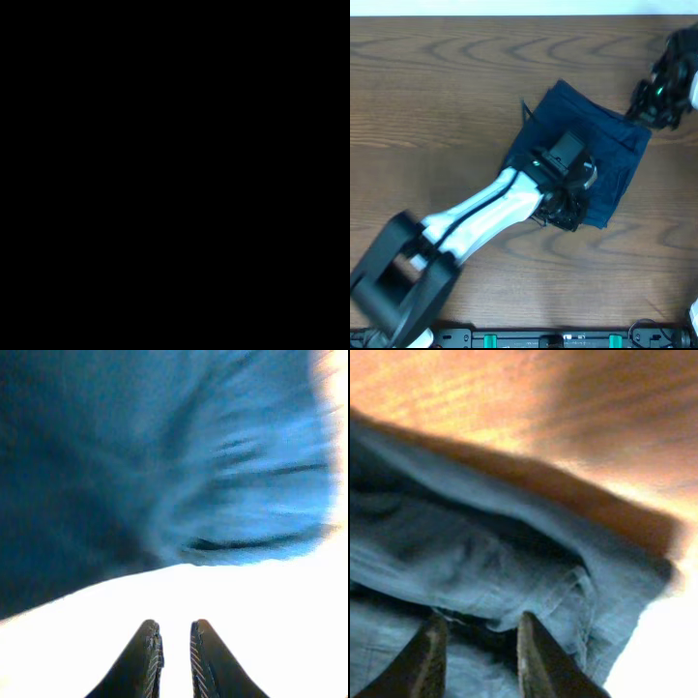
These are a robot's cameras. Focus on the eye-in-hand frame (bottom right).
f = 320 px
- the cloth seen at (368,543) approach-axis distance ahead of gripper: 6.2 cm.
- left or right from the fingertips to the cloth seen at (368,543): Left.
